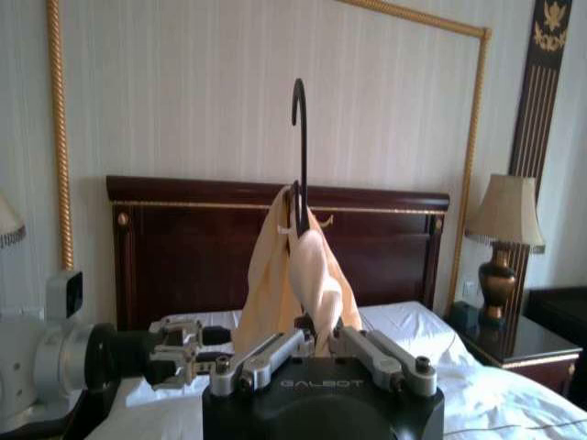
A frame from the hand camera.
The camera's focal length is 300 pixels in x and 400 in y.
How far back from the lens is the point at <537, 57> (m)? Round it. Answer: Approx. 2.03 m.
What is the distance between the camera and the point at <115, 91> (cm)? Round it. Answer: Approx. 139 cm.
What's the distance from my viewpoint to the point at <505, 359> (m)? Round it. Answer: Approx. 1.60 m.
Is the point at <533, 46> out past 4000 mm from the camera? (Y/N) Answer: N.
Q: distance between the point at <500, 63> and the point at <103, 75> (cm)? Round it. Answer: Approx. 235 cm.
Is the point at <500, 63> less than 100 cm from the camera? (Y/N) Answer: N.
